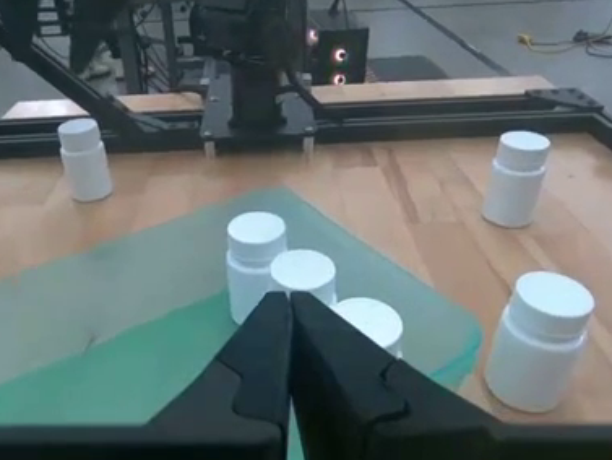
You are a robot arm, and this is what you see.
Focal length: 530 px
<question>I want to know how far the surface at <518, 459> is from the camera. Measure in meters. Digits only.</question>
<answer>0.038</answer>
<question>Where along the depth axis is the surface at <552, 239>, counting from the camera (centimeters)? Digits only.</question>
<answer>45.0</answer>
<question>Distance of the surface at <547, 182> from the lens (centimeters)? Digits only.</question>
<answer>52.9</answer>
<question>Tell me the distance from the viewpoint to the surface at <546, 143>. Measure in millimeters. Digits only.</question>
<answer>434</answer>
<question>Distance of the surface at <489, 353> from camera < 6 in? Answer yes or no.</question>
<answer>No</answer>
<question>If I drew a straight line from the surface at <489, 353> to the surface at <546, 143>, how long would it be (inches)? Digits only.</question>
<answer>7.2</answer>
